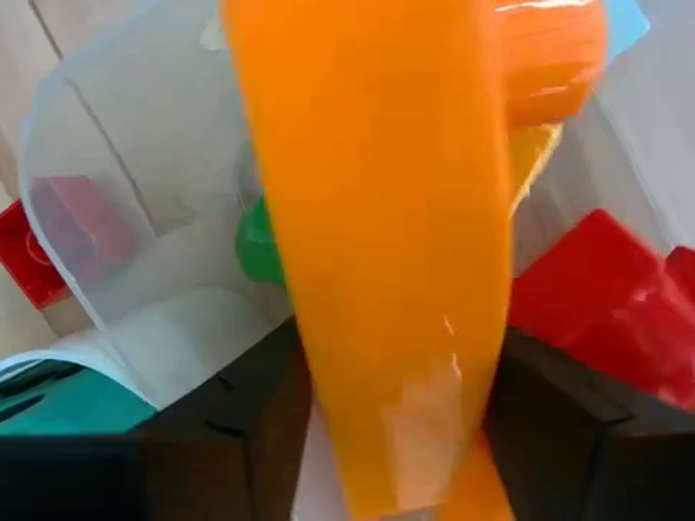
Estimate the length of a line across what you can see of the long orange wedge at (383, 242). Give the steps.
Actual size ≈ 3.6 cm
Edge pixels: (283, 262), (510, 217)
Apparent size = √((510 − 283)² + (262 − 217)²) = 231 px
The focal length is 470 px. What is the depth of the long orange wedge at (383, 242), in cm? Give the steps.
Depth = focal length × actual size ÷ apparent size = 470 × 3.6 ÷ 231 = 7.3 cm
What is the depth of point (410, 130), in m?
0.066
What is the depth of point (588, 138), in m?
0.149
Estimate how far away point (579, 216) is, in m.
0.154
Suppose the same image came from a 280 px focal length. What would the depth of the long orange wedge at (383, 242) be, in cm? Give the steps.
Depth = focal length × actual size ÷ apparent size = 280 × 3.6 ÷ 231 = 4.4 cm
